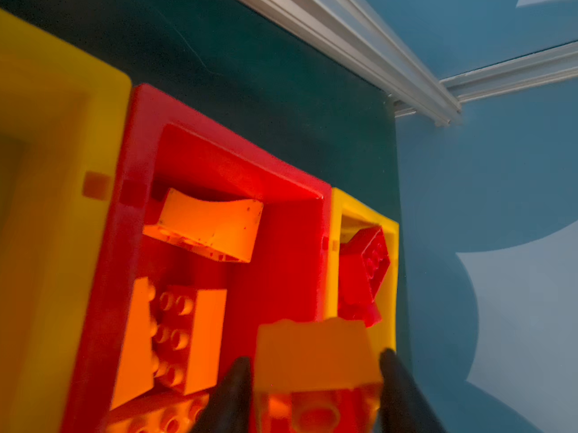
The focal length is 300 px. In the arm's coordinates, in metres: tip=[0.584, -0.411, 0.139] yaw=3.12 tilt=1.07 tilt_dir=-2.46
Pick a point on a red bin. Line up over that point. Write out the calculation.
Red bin: at (140, 143)
Where the gripper would land: (150, 325)
Error right in the image ≈ -0.036 m
Error up in the image ≈ 0.066 m
Image right, in the arm's axes = (cos(yaw), sin(yaw)) = (cos(3.12), sin(3.12)) = (-1.000, 0.022)
Image up, in the arm's axes = (-sin(yaw), cos(yaw)) = (-0.022, -1.000)
Move = error right × image right + error up × image up = -0.036 × (-1.000, 0.022) + 0.066 × (-0.022, -1.000) = (0.035, -0.067) m
Goal = tip + move = (0.584, -0.411) + (0.035, -0.067) = (0.619, -0.478) m
Length of the move = √(0.035² + (-0.067)²) = 0.076 m
Lined up before the move (within 0.02 m)? 0.076 ≥ 0.02, so no
